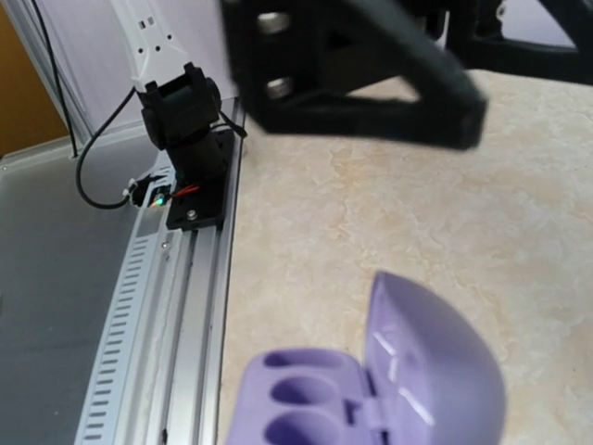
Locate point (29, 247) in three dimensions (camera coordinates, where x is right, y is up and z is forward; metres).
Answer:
(-0.357, -0.034, 0.592)

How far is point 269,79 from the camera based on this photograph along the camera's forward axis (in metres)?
0.144

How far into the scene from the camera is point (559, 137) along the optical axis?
0.510 metres

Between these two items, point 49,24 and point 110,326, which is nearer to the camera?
point 110,326

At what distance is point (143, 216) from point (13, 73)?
411 mm

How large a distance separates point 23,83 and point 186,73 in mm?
438

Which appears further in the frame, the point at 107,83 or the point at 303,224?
the point at 107,83

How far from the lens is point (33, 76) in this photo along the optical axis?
0.733 meters

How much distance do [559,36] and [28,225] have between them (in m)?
0.899

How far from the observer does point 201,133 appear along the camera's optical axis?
1.811 ft

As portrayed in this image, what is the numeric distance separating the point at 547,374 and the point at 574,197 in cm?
20.7

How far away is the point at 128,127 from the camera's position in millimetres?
778

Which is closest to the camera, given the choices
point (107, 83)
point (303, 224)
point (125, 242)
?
point (303, 224)

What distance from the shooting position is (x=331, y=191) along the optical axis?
20.94 inches

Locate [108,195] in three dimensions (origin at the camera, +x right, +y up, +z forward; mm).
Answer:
(-259, 39, 643)

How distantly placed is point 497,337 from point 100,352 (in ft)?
1.173

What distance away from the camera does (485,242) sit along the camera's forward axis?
423 mm

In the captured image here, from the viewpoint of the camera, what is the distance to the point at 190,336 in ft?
1.386

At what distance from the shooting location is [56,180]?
2.338 feet

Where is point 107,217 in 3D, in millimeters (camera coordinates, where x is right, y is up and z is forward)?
(-242, 7, 598)

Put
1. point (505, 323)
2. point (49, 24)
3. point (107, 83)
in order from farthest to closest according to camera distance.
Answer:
point (107, 83) → point (49, 24) → point (505, 323)
